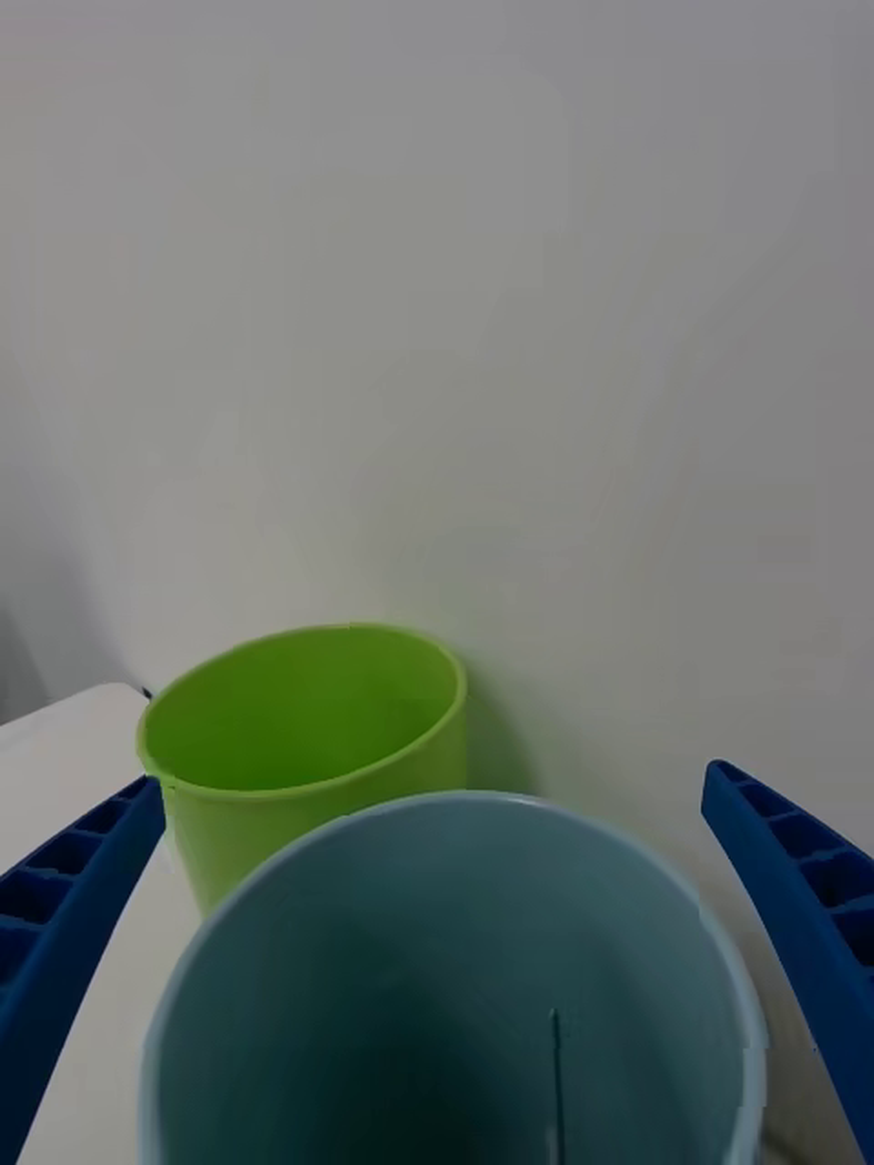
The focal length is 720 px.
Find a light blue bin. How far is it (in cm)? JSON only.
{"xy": [456, 982], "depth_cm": 28.9}
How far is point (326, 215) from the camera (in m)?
0.358
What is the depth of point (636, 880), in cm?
23.9
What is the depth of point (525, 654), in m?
0.372
